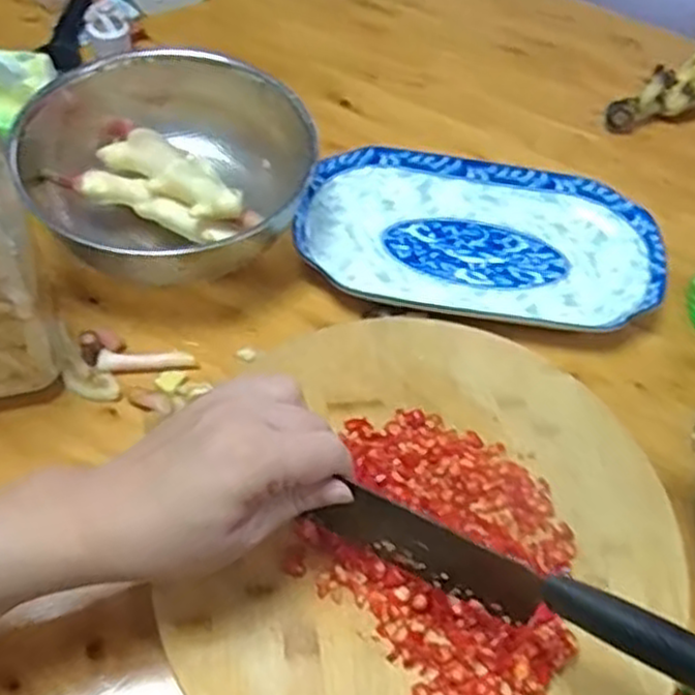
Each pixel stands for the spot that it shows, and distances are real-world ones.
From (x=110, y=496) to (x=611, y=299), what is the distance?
41.4 cm

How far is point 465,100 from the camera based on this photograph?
74.6cm

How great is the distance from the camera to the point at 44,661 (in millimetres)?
446

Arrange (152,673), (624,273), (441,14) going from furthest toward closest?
(441,14) > (624,273) > (152,673)

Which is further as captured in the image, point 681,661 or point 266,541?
point 266,541

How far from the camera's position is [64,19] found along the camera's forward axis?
751mm

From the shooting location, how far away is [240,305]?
59.3 cm

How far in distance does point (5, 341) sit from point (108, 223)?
0.533 ft

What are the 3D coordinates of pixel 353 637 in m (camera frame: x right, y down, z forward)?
(0.003, 0.165, 0.449)

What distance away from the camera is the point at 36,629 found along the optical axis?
45.3 centimetres

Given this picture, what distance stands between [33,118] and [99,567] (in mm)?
362

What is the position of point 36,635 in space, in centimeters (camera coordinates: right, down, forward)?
(-17.6, 16.3, 45.1)

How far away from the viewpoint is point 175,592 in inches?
17.80

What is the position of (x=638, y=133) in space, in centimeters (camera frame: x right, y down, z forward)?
(27.6, -20.2, 74.1)

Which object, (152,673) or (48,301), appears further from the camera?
(48,301)

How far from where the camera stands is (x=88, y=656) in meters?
0.450

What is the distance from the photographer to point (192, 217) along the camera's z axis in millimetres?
559

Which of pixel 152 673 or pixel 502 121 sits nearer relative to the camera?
pixel 152 673

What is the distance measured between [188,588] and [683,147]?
0.595m

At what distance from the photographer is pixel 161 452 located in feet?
1.267

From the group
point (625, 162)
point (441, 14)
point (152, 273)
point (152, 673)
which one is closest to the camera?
point (152, 673)

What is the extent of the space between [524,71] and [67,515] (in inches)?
24.14

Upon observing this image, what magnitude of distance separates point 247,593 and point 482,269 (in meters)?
0.313
